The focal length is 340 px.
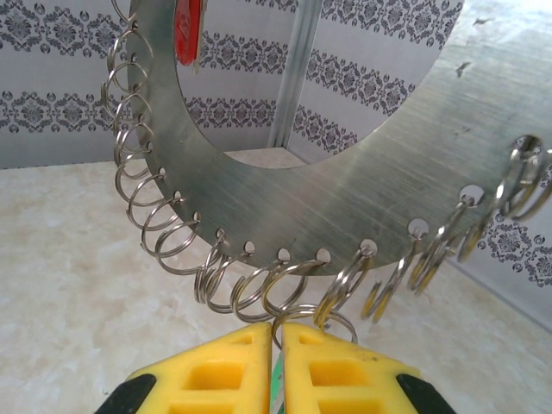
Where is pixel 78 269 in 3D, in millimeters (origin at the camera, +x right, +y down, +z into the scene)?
(-233, 69, 397)

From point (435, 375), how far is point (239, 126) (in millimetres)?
665

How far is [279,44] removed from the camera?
0.781 m

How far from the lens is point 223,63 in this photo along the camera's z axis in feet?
2.392

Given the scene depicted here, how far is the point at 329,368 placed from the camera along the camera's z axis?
0.072m

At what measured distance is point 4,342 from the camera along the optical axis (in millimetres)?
306

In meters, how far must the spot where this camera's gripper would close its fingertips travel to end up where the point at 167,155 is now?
0.068

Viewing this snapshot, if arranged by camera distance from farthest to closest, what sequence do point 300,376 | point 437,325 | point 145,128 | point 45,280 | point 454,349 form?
point 437,325 > point 454,349 > point 45,280 > point 145,128 > point 300,376

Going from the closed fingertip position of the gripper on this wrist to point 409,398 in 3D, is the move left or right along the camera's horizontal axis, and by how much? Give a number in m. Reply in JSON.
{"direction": "right", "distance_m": 0.022}

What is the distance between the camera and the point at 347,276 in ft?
0.254

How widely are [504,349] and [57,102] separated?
0.784 metres

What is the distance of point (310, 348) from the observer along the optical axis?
7.4 cm

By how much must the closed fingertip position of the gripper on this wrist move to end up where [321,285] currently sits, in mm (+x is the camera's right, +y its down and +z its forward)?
(60, 67, 368)

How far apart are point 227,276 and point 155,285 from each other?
8.8 centimetres

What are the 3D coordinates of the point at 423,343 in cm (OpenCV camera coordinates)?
(18.0, 16.3, 41.2)

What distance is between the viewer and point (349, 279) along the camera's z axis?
77 mm

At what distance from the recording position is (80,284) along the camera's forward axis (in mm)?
379

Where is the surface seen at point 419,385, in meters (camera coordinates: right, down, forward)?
(0.026, 0.032, 0.061)

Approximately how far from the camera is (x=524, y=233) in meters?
0.516

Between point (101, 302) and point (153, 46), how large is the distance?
331 millimetres

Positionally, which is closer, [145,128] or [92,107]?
[145,128]

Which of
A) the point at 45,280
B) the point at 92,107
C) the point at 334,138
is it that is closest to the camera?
the point at 45,280

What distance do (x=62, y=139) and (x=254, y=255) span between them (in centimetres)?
66.8

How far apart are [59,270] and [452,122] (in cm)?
44.1

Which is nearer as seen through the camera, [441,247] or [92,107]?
[441,247]

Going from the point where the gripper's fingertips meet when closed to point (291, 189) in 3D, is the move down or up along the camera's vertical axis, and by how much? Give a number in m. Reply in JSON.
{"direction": "up", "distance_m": 0.041}
